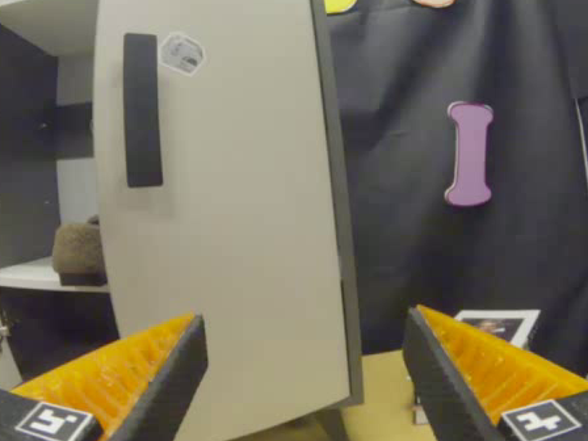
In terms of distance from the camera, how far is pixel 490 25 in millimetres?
923

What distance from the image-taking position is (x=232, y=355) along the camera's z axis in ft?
1.47

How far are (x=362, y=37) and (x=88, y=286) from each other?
0.90 metres

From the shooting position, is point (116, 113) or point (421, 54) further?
point (421, 54)

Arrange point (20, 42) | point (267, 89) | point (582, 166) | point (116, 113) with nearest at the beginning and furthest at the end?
point (116, 113)
point (267, 89)
point (20, 42)
point (582, 166)

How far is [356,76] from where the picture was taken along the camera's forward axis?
0.96m

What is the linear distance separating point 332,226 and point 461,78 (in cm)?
72.0

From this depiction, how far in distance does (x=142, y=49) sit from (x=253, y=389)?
43.6 cm

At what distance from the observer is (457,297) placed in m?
1.00

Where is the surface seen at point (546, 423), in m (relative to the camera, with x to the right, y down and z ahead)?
(0.054, 0.054, 0.069)

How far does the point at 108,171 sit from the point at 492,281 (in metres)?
0.95

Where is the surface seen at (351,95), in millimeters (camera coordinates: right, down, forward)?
(139, -340, 963)

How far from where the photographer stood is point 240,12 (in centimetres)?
42.8

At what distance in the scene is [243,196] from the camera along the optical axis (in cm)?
44.9

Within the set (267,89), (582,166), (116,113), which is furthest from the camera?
(582,166)

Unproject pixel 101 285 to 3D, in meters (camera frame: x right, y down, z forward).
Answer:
(-0.229, 0.097, 0.464)

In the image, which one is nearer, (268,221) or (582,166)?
(268,221)

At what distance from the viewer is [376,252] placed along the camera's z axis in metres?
1.00

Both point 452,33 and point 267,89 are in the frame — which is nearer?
point 267,89

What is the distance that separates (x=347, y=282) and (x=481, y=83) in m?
0.77

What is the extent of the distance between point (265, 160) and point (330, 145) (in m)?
0.08

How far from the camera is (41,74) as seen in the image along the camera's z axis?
64.2cm

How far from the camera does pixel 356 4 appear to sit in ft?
3.15
